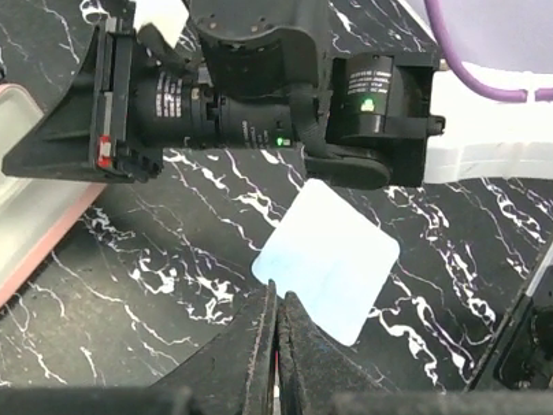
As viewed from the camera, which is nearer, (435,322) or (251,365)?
(251,365)

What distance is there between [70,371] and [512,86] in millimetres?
387

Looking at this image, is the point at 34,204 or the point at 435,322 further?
the point at 435,322

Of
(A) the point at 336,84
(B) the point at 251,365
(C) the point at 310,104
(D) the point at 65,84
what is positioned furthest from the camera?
(D) the point at 65,84

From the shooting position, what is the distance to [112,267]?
1.565ft

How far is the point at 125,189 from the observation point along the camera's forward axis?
50.7 centimetres

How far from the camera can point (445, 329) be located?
60.7 cm

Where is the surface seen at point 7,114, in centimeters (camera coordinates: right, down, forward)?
(-22.3, -7.7, 44.8)

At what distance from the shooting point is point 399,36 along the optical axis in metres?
0.744

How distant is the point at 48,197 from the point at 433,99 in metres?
0.335

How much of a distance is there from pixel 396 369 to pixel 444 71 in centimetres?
34.7

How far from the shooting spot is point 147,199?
512 millimetres

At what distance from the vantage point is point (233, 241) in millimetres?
535

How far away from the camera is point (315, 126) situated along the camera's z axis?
1.033ft

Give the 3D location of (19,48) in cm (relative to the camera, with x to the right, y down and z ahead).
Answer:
(-24.2, -15.0, 51.1)

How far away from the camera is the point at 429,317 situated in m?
0.603

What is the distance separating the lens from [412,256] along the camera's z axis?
24.51 inches

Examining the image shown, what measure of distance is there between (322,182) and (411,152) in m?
0.285

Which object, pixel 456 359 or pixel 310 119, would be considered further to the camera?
pixel 456 359

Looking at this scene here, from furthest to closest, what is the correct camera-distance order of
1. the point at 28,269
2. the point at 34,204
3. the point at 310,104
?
1. the point at 34,204
2. the point at 28,269
3. the point at 310,104

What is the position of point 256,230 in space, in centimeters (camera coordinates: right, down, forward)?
(-2.0, 2.4, 55.0)

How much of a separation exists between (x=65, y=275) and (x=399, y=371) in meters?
0.348

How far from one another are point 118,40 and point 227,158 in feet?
0.764
